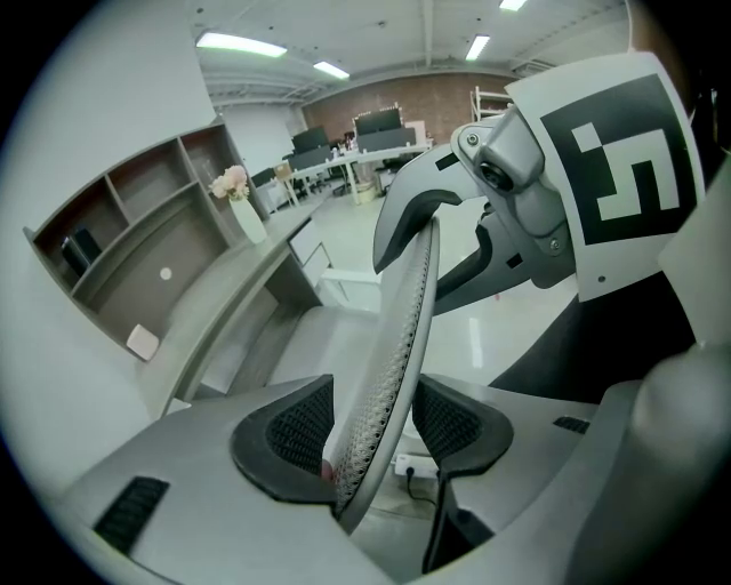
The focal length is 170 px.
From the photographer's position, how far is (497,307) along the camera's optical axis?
962 millimetres

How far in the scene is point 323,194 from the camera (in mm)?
3591

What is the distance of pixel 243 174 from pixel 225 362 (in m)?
0.829

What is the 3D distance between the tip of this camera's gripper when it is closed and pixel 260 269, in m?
0.561

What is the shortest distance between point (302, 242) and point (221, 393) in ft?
2.712

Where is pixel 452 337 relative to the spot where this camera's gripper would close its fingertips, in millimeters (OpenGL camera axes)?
(479, -209, -810)

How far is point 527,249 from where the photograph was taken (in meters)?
0.075

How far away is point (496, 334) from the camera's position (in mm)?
858

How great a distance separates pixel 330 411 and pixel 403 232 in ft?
0.416

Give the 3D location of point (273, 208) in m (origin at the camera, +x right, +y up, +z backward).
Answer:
(-2.218, 1.963, -3.524)

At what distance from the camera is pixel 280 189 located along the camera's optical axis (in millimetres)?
3461

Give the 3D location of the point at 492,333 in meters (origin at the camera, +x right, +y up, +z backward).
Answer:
(0.729, -0.240, -0.870)

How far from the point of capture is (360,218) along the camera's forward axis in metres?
2.332

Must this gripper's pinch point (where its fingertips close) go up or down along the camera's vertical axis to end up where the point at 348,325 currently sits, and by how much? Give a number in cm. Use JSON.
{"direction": "down", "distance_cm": 7.5}

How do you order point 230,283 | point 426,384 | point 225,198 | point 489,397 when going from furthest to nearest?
point 225,198 → point 230,283 → point 426,384 → point 489,397

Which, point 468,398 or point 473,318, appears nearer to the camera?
point 468,398

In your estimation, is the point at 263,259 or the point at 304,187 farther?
the point at 304,187

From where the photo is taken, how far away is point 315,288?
2.792 feet

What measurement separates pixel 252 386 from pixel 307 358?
376mm

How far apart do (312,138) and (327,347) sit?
117.70 inches

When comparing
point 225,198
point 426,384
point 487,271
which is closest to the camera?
point 426,384

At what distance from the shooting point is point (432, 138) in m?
3.326

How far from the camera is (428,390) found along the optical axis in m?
0.072

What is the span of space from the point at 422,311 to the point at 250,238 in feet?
2.405

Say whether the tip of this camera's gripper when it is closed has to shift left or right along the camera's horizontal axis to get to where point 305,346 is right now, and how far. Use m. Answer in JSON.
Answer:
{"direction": "left", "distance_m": 0.248}

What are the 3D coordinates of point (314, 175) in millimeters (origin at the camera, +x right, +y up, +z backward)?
(-1155, 2525, -3227)

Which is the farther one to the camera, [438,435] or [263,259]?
[263,259]
